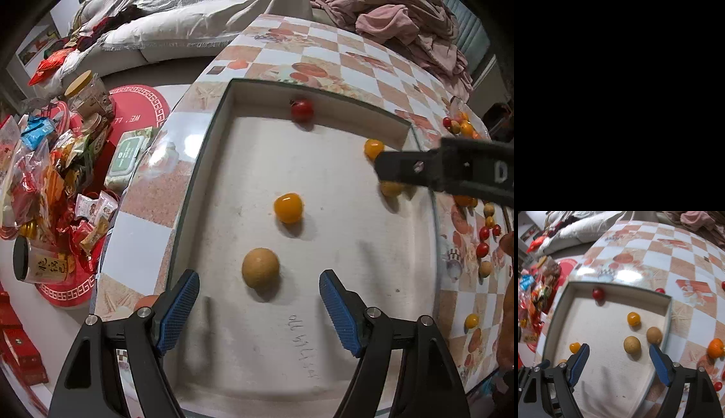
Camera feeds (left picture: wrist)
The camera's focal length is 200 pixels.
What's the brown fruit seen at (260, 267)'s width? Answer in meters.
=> ~0.025 m.
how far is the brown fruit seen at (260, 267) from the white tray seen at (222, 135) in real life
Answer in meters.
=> ~0.129 m.
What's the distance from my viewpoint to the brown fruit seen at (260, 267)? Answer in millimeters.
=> ~119 mm.
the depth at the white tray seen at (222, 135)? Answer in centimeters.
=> ~17.6 cm.
